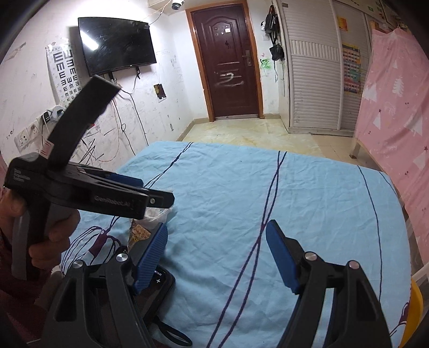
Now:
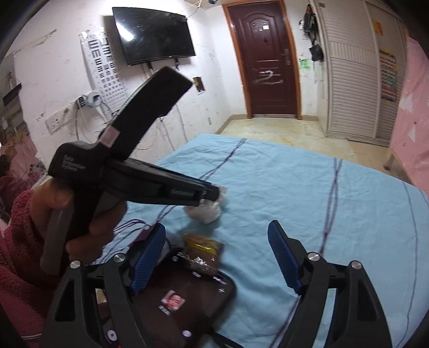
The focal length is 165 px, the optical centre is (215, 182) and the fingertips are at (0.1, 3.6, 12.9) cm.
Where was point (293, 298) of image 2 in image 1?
[229, 288]
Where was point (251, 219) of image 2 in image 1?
[189, 216]
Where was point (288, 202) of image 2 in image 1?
[225, 198]
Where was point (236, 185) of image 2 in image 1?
[178, 187]
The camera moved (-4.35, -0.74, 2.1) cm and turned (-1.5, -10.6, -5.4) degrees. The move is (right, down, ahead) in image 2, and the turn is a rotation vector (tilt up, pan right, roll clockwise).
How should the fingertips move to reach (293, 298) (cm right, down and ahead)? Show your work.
In image 1: (229, 288)
Lens distortion: too large to triangulate
Estimated depth ~ 11.2 cm
Right of the camera ~ 7.2 cm
Down from the camera ~ 10.7 cm
Offset = (right, down, depth) - fingertips = (7.2, 10.7, 11.2) - (0.1, 3.6, 12.9) = (7.1, 7.1, -1.7) cm
Between the fingers? no
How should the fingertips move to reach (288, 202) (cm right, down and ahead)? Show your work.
In image 1: (225, 198)
Lens distortion: too large to triangulate
Estimated depth ~ 20.6 cm
Right of the camera ~ 9.8 cm
Down from the camera ~ 2.6 cm
Offset = (right, down, depth) - fingertips = (9.8, 2.6, 20.6) - (0.1, 3.6, 12.9) = (9.7, -1.0, 7.7) cm
Between the fingers? no
